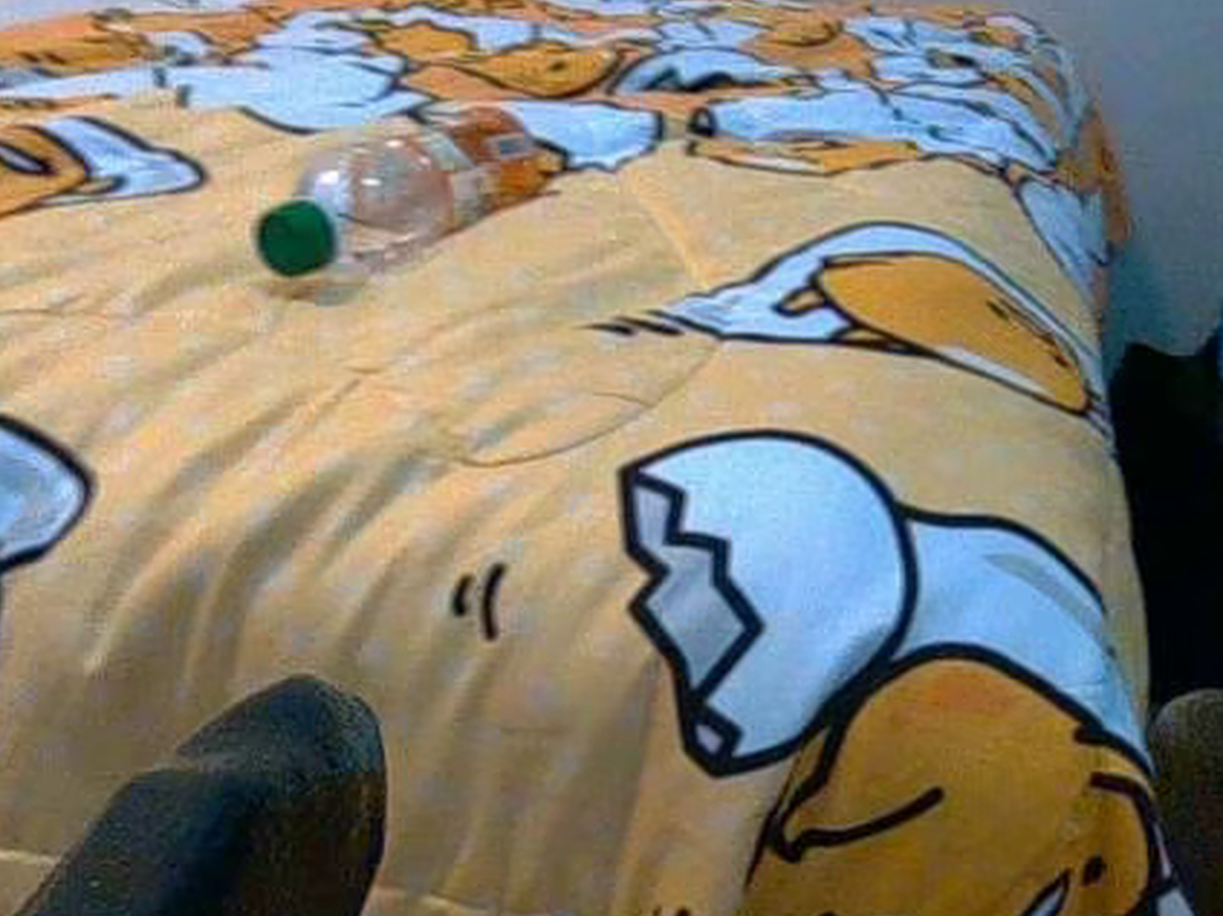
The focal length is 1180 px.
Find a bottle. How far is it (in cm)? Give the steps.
Location: (391, 192)
Endpoints: (366, 137), (423, 248)
Apparent size = sqrt((423 - 366)**2 + (248 - 137)**2) = 125 px
Physical size ~ 5.3 cm
Distance from the camera = focal length * physical size / apparent size = 1180 * 5.3 / 125 = 50.0 cm
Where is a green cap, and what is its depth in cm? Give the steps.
Location: (296, 235)
Endpoints: (262, 251), (332, 223)
Apparent size = sqrt((332 - 262)**2 + (251 - 223)**2) = 75 px
Physical size ~ 3.0 cm
Distance from the camera = focal length * physical size / apparent size = 1180 * 3.0 / 75 = 47.2 cm
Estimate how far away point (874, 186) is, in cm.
61.6
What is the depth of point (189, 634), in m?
0.395
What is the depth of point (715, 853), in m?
0.369
